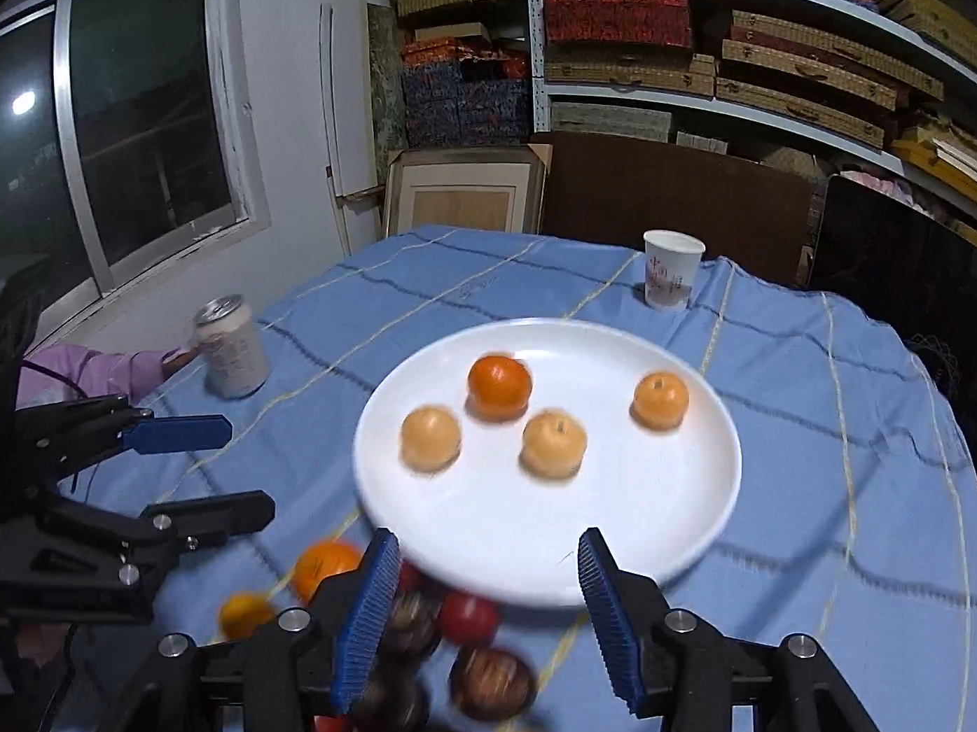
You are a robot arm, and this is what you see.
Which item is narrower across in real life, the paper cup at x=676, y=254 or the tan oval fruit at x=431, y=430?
the tan oval fruit
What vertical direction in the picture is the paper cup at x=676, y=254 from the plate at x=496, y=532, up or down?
up
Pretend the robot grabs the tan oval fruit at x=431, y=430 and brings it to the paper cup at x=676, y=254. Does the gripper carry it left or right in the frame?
right
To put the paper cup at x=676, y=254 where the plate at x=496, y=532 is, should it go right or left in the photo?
left
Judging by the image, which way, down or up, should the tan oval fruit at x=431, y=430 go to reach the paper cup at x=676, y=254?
up
